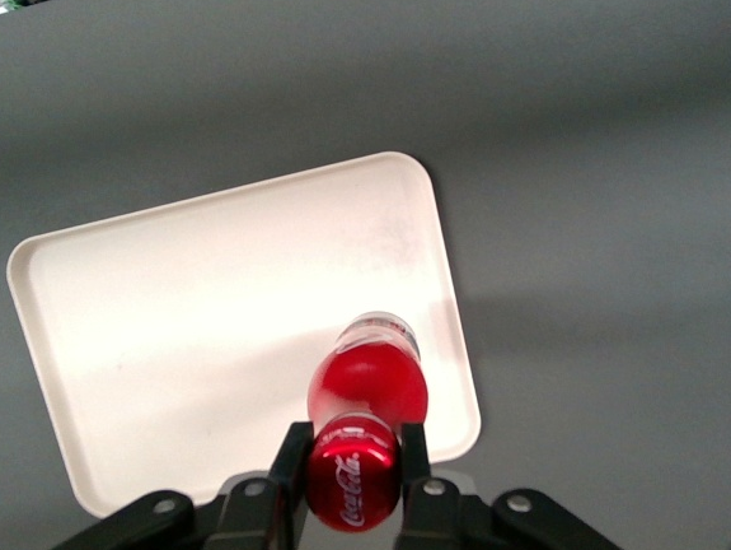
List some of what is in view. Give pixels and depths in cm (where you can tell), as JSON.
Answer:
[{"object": "pale cream-pink tray", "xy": [183, 307], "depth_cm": 42.8}, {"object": "coke bottle", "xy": [366, 401]}]

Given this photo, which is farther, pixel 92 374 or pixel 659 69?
pixel 92 374

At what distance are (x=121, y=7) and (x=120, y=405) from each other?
33.8 cm

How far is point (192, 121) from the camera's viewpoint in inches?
16.11

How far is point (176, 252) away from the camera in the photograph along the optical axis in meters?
0.423

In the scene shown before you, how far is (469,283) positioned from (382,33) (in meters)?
0.212

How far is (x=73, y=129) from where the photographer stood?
0.418 metres

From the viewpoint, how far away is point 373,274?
0.411 meters

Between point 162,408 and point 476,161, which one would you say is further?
point 162,408

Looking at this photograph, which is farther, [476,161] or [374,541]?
[374,541]

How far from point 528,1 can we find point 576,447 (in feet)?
1.211

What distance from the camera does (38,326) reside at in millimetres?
441

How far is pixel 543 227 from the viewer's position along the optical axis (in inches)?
15.62

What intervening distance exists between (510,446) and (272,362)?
0.220m

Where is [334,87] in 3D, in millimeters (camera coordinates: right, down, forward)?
(-24, -151, 397)

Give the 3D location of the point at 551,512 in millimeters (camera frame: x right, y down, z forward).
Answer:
(38, 48, 97)

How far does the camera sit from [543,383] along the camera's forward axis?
0.412m

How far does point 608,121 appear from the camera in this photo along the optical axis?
38.3cm
